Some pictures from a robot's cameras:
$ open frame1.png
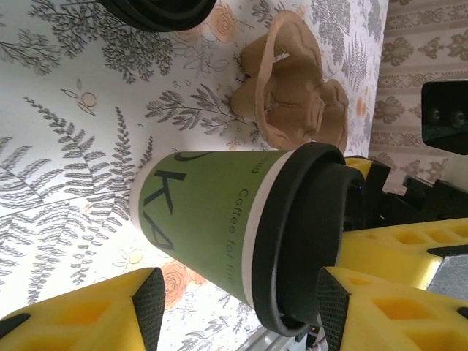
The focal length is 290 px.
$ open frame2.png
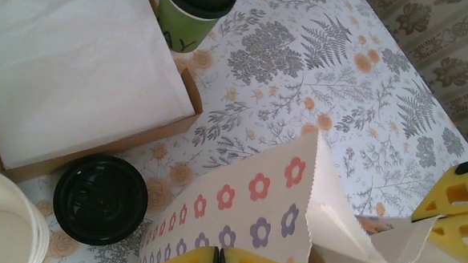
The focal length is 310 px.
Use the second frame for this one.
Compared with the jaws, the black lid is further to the left in the image.
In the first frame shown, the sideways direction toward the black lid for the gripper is right.
